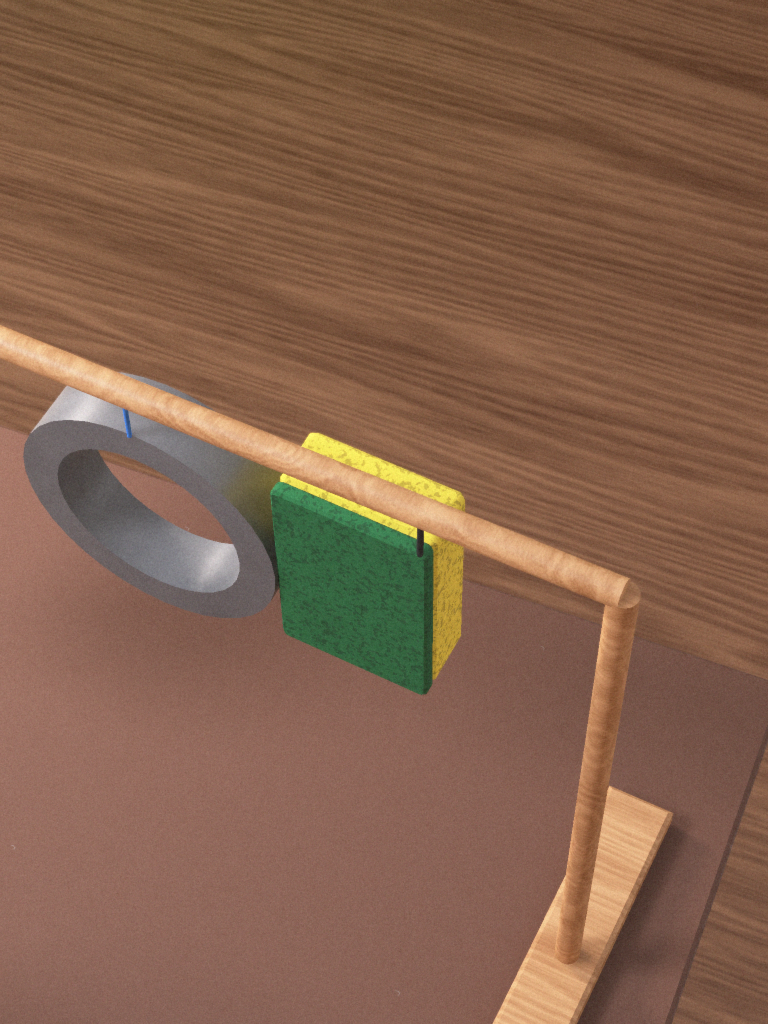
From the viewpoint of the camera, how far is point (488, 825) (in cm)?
94.9

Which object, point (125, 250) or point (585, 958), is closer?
point (585, 958)

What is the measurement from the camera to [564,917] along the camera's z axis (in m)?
0.865

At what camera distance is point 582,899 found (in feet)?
2.781

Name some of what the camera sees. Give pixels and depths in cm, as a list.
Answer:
- sponge (367, 574): 73.7 cm

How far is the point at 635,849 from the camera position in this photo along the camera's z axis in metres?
0.929

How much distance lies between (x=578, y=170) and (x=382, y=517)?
1594 millimetres

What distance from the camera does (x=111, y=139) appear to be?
2290mm

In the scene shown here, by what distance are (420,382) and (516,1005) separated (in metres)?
1.257

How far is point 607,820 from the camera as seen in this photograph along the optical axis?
93.7 centimetres

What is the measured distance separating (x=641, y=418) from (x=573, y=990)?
1229 millimetres

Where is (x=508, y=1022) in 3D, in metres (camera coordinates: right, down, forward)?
(0.051, 0.208, 0.885)

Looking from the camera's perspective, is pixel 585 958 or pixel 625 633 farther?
pixel 585 958

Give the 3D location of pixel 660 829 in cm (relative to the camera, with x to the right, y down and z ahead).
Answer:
(11.9, 13.6, 93.4)

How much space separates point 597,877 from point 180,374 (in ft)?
4.124

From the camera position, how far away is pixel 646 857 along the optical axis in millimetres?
927

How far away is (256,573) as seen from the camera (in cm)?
77.3

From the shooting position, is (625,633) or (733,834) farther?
(733,834)
